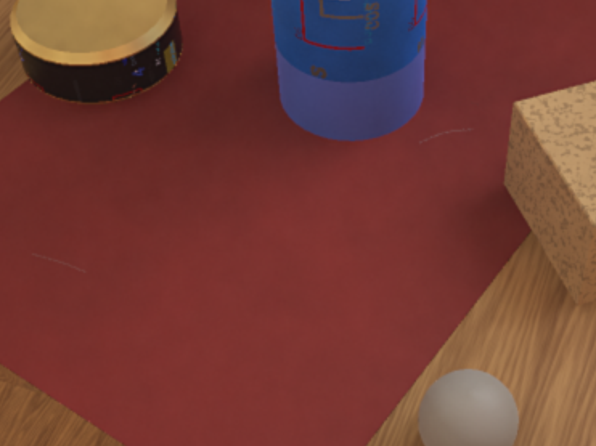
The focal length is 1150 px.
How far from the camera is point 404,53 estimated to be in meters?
0.549

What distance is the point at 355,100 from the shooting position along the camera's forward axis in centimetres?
56.0

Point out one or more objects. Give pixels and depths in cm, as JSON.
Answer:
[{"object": "ball", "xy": [468, 421], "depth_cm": 43.0}, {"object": "can", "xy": [97, 31], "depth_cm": 59.2}]

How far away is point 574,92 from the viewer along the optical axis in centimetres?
51.5

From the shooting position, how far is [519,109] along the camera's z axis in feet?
1.673

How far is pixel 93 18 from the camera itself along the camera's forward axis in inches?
23.57

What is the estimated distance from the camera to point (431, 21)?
2.096 feet
